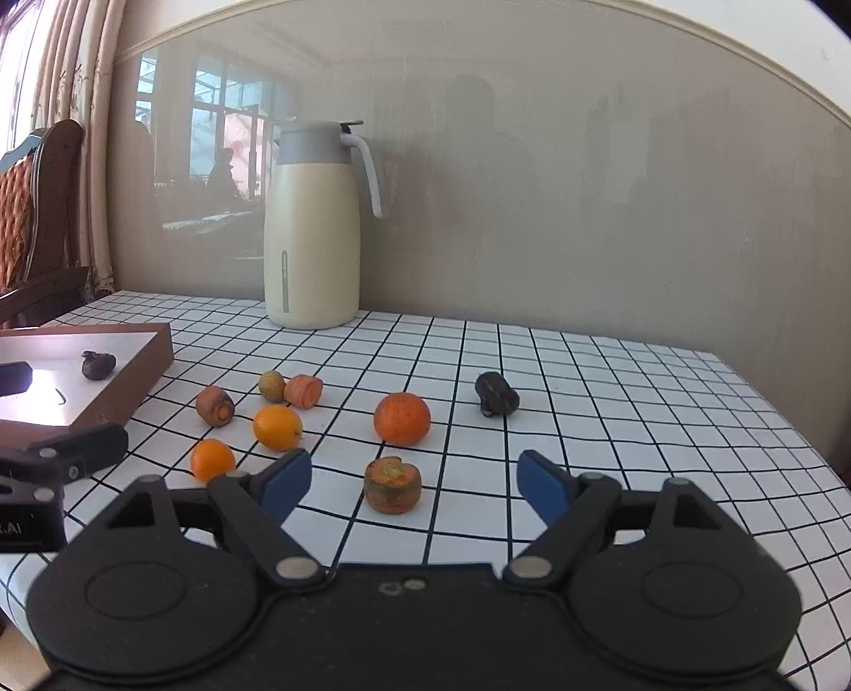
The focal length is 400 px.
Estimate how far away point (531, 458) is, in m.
0.125
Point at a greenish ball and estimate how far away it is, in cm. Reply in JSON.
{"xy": [272, 384], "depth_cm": 32.8}
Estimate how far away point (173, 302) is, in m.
0.592
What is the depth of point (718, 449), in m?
0.288
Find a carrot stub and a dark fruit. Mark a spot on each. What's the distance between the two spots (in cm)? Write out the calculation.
Carrot stub: at (392, 485), depth ≈ 22.2 cm
Dark fruit: at (496, 400), depth ≈ 32.1 cm
Offset across the image ≈ 8.9 cm
Depth offset = 32.1 - 22.2 = 9.9 cm
Straight-line distance = √(offset across the image² + depth offset²) = √(8.9² + 9.9²) = 13.3 cm
